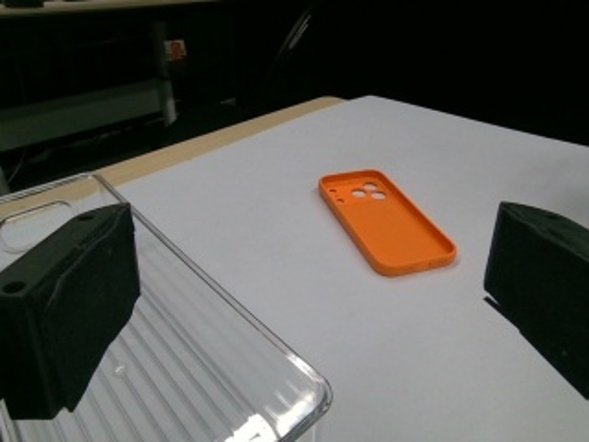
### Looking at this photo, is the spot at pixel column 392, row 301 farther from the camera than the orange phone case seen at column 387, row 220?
no

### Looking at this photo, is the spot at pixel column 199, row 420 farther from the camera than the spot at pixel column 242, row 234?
no

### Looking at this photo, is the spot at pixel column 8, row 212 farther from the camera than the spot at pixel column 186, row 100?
no

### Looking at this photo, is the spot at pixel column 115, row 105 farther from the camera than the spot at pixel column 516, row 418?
yes

